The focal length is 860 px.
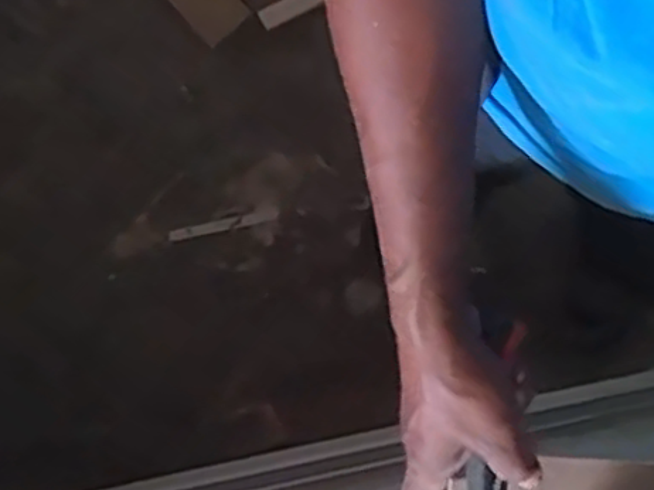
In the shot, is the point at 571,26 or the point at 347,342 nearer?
the point at 571,26

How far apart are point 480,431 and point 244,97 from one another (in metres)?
1.001

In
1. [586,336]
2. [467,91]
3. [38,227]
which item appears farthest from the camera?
[38,227]

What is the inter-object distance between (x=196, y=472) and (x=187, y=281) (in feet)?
0.963

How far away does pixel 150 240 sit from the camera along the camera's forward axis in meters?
1.397

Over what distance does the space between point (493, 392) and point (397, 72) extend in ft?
0.586

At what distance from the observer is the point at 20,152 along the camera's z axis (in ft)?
4.754

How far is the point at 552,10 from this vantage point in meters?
0.367

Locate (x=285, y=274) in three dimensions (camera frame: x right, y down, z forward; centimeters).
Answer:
(-6.5, 4.4, 139.3)

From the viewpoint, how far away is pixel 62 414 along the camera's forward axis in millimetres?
1375

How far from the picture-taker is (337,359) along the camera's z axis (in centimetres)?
138.9

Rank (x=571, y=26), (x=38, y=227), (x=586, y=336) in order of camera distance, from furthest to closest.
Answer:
(x=38, y=227) > (x=586, y=336) > (x=571, y=26)

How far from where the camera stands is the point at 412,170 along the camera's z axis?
0.443m

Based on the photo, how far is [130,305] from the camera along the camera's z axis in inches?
55.23

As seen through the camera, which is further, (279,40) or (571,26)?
(279,40)

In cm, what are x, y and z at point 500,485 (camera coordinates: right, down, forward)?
(10.4, 14.2, 52.1)

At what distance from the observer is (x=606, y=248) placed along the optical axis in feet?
4.346

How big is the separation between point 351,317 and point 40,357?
488 millimetres

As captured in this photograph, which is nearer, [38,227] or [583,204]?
[583,204]

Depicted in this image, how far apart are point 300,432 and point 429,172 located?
3.244 ft

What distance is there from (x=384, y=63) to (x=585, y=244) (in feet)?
3.214

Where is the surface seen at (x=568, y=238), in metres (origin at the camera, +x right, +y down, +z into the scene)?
(0.374, -0.011, 1.317)

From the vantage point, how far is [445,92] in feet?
1.442
